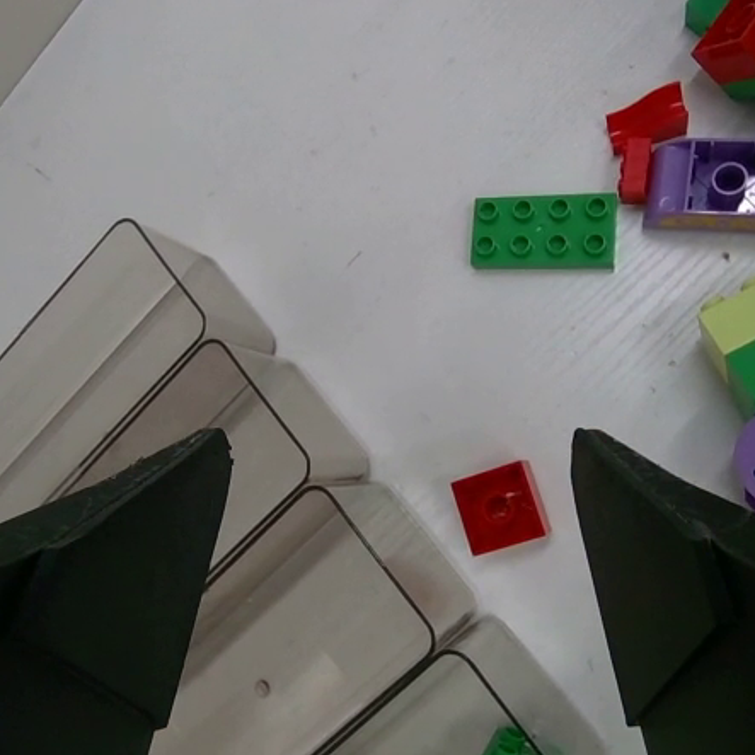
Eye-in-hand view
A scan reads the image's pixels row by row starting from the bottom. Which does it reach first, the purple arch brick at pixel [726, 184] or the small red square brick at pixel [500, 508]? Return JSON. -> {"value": "the small red square brick"}
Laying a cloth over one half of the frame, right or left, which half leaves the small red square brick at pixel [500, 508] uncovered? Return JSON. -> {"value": "left"}
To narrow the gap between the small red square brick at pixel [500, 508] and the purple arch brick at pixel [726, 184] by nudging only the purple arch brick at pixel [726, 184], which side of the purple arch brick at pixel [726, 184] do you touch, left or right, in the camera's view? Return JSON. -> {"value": "right"}
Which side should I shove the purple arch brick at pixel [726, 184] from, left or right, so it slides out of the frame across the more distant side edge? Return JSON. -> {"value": "right"}
